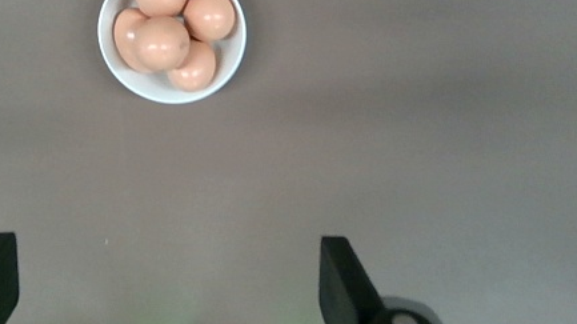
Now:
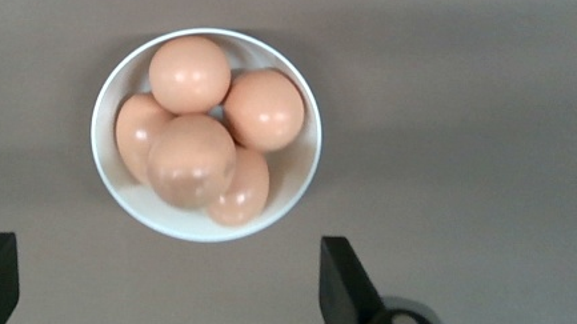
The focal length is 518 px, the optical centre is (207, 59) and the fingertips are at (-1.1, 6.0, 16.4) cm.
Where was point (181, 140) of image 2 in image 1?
[152, 28]
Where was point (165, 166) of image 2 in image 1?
[143, 45]
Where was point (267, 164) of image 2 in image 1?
[214, 54]
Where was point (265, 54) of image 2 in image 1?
out of view
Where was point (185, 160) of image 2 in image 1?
[155, 38]
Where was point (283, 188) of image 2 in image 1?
[223, 67]
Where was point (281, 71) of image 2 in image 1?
out of view
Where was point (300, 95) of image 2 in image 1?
[232, 6]
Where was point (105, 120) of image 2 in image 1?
[107, 25]
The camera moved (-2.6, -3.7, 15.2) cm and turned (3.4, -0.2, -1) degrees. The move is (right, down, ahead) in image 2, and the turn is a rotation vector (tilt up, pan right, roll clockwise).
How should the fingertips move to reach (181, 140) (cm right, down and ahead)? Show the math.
Match in image 1: (152, 28)
Lens distortion: small
Corrected for the turn = (152, 28) rotated by (-3.4, 0.2, 1) degrees = (154, 58)
Parallax in y = 58 - 140 = -82 px
Pixels from centre = 58 - 59 = -1 px
Depth = (focal length × move down - pixels from centre × move ahead) / parallax = (518 × (-3.7) - (-1) × 15.2) / (-82) = (-1916.6 - (-15.2)) / (-82) = -1901.4 / (-82) = 23.2 cm
Right of the camera = (x - centre x) × depth / focal length = (181 - 207) × 23.2 / 518 = -1.2 cm
Down from the camera = (y - centre y) × depth / focal length = (140 - 59) × 23.2 / 518 = 3.6 cm
Offset = (right, down, depth) - fingertips = (-1.2, 3.6, 23.2) - (-1.1, 6.0, 16.4) = (-0.1, -2.4, 6.8) cm
Between the fingers? no
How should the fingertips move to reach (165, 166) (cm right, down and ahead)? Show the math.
Match in image 1: (143, 45)
Lens distortion: small
Corrected for the turn = (143, 45) rotated by (-3.4, 0.2, 1) degrees = (145, 75)
Parallax in y = 75 - 166 = -91 px
Pixels from centre = 75 - 59 = 16 px
Depth = (focal length × move down - pixels from centre × move ahead) / parallax = (518 × (-3.7) - 16 × 15.2) / (-91) = (-1916.6 - 243.2) / (-91) = -2159.8 / (-91) = 23.7 cm
Right of the camera = (x - centre x) × depth / focal length = (165 - 207) × 23.7 / 518 = -1.9 cm
Down from the camera = (y - centre y) × depth / focal length = (166 - 59) × 23.7 / 518 = 4.9 cm
Offset = (right, down, depth) - fingertips = (-1.9, 4.9, 23.7) - (-1.1, 6.0, 16.4) = (-0.8, -1.1, 7.3) cm
Between the fingers? no
